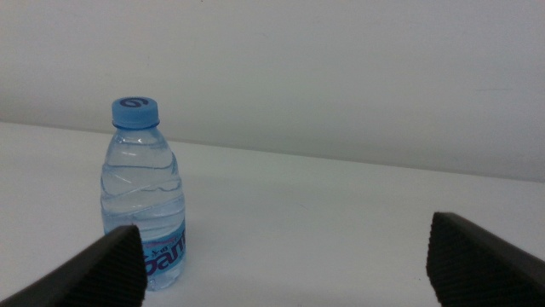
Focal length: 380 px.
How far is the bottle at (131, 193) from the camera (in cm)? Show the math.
Actual size ~ 6.1 cm
Opposite edges: (101, 194), (182, 193)
Size in the image = sqrt((182 - 101)**2 + (194 - 193)**2) = 81 px
Distance = focal length * actual size / size in the image = 380 * 6.1 / 81 = 28.6 cm
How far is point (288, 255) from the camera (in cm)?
38.9
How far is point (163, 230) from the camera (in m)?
0.304
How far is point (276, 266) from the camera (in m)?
0.373
